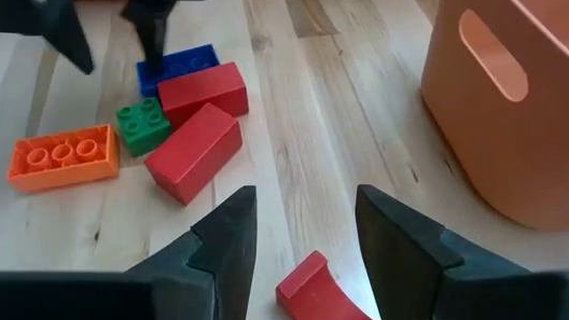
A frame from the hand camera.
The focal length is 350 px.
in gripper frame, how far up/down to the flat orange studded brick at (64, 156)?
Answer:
1.4 inches down
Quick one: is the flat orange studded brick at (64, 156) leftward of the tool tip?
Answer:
Yes
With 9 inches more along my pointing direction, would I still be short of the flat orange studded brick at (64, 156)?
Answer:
No
